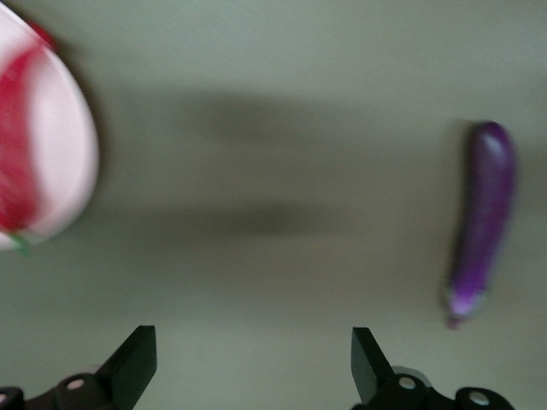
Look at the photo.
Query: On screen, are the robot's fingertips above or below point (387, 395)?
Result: above
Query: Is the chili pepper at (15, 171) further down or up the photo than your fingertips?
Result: up
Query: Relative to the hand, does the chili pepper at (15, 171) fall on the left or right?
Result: left
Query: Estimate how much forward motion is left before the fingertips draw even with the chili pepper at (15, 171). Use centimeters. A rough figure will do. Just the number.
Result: 10
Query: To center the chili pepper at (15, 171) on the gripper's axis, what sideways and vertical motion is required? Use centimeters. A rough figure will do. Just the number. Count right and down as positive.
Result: -20, -8
